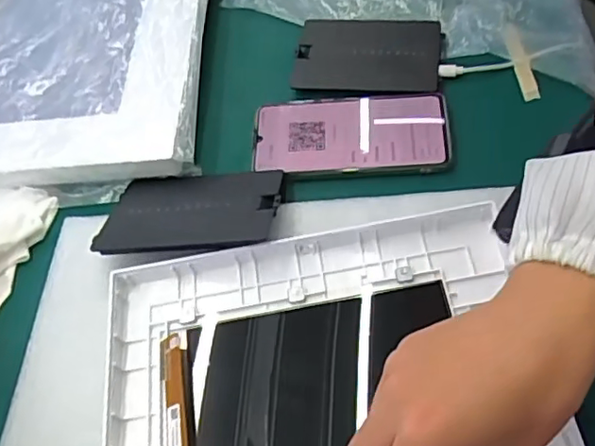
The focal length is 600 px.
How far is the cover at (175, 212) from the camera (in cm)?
42.2
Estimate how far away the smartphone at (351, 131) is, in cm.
46.1
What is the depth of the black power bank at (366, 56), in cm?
51.2
